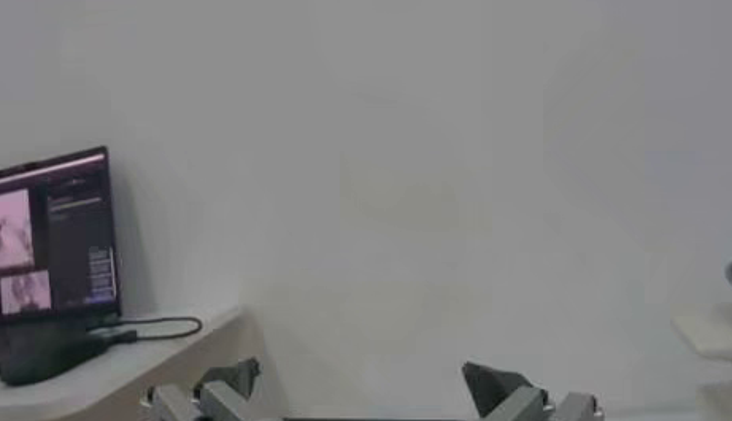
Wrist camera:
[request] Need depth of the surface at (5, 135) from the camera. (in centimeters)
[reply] 84.4 centimeters
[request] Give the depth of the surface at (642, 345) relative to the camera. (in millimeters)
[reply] 640 millimeters
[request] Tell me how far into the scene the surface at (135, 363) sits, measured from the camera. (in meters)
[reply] 0.509 meters
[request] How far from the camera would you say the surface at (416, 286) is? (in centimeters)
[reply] 69.9 centimeters
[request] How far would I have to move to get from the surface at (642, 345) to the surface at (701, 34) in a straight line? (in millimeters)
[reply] 367 millimeters
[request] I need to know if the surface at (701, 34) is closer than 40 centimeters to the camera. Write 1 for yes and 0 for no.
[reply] 0
